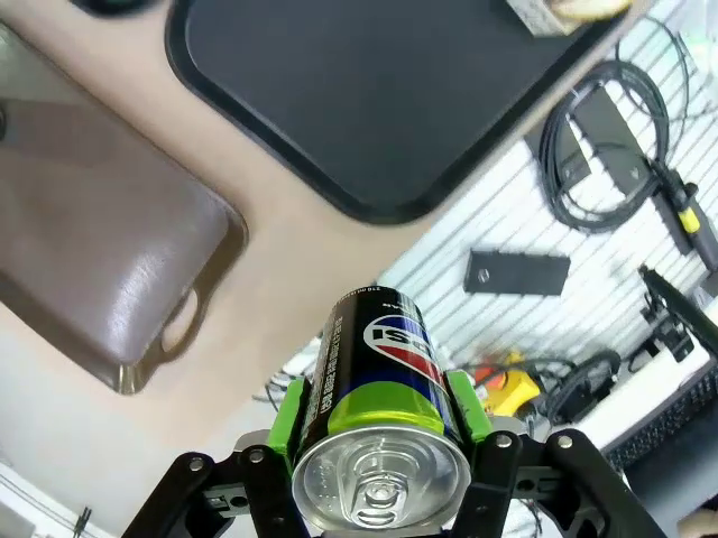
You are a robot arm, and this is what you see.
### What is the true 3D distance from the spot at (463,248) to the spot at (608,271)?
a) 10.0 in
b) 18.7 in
a) 10.0 in

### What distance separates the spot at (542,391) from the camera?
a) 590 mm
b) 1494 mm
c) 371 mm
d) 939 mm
a) 590 mm

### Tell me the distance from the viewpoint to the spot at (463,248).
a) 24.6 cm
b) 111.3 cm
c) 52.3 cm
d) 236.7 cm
c) 52.3 cm

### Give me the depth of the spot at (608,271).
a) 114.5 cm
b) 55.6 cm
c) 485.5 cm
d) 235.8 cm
b) 55.6 cm

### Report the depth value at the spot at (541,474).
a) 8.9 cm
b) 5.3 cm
a) 8.9 cm

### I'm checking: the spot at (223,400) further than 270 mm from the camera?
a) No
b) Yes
b) Yes

